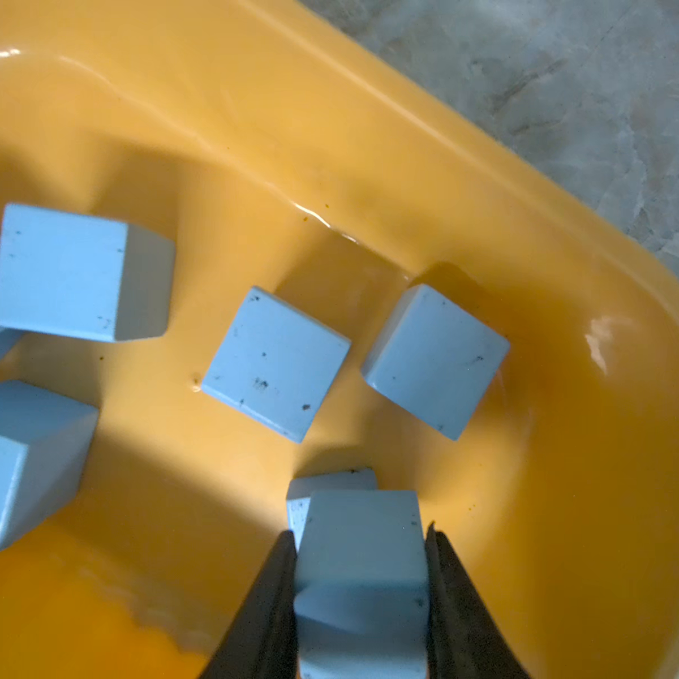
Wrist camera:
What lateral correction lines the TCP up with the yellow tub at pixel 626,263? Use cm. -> 5.0 centimetres to the right
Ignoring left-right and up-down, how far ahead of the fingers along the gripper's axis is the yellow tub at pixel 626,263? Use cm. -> 0.8 centimetres
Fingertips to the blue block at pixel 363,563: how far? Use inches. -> 0.6 inches
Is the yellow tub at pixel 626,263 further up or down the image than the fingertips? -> up
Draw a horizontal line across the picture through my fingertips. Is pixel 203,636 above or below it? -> below
